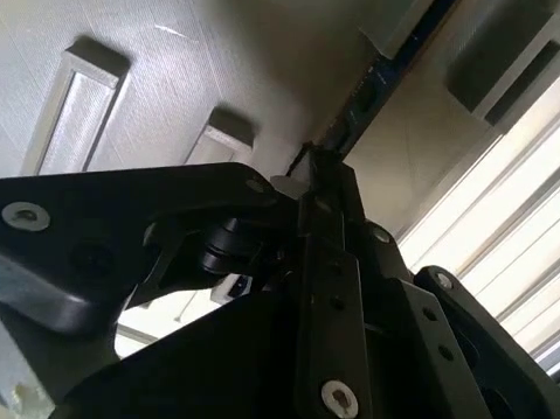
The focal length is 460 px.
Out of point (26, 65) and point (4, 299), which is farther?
point (26, 65)

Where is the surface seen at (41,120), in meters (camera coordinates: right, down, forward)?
(-0.077, -0.029, 0.153)

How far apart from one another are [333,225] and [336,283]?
29mm

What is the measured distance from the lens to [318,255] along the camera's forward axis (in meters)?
0.095

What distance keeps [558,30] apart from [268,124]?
9.4 centimetres

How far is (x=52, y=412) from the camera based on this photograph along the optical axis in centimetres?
5.8

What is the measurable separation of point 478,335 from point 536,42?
0.087 metres

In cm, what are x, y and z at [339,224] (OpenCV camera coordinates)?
(1.5, 0.4, 11.6)

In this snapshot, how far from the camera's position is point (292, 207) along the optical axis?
0.122 m

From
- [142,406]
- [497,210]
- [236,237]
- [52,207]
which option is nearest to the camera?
[142,406]

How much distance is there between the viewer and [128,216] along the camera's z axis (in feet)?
0.288

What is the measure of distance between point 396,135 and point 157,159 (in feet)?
0.288

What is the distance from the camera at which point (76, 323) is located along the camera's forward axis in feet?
0.228

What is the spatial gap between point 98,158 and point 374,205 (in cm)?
10.5

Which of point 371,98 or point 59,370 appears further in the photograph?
point 371,98

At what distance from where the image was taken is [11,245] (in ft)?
0.228

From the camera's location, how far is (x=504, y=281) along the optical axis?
0.217 metres

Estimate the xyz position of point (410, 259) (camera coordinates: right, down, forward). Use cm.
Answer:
(6.0, 2.3, 20.8)

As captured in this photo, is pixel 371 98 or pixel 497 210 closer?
pixel 371 98

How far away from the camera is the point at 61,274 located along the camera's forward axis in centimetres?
7.0

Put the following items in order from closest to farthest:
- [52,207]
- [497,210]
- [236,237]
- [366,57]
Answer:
[52,207], [236,237], [366,57], [497,210]

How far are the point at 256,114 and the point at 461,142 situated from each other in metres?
0.077

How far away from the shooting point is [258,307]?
0.084 m
